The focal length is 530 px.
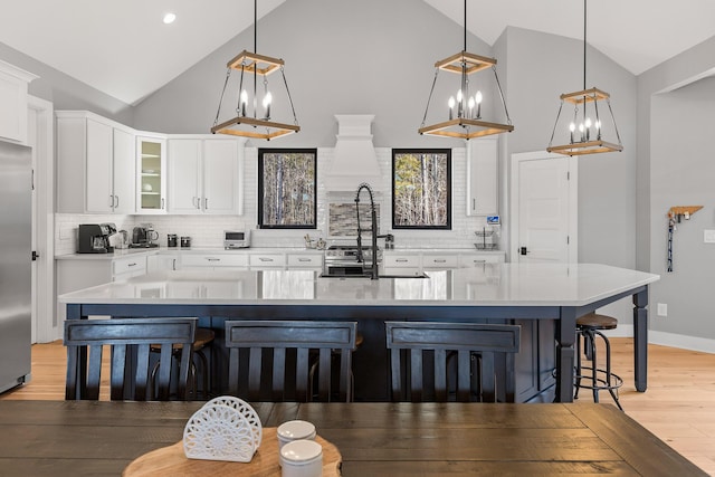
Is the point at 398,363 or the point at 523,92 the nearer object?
the point at 398,363

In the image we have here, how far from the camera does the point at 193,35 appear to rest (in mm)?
6434

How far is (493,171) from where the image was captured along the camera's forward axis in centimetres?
667

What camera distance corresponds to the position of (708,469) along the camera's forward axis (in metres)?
2.71

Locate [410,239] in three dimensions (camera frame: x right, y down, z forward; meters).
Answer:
(0.71, 0.01, 7.03)

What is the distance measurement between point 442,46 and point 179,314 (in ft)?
18.1

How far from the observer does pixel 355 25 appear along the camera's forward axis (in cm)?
704

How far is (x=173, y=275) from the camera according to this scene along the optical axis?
381cm

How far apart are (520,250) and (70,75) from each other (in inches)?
213

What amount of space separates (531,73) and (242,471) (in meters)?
6.09

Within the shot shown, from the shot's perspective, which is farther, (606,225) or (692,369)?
(606,225)

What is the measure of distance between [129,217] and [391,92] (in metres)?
3.86

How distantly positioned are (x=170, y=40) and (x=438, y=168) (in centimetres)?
367

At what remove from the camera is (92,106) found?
6051 mm

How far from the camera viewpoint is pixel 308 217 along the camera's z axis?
23.3ft

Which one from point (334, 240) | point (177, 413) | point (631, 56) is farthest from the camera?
point (334, 240)

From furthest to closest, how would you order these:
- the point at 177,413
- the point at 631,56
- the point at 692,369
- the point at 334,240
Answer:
the point at 334,240, the point at 631,56, the point at 692,369, the point at 177,413

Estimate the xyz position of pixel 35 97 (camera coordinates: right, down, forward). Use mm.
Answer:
(-3122, -1364, 5102)

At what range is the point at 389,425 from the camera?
1452mm

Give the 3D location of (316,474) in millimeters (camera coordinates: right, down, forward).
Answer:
(-83, 482, 1076)

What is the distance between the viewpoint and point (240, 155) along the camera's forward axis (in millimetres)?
6797

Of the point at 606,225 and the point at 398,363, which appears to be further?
the point at 606,225

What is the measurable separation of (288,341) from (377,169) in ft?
16.3
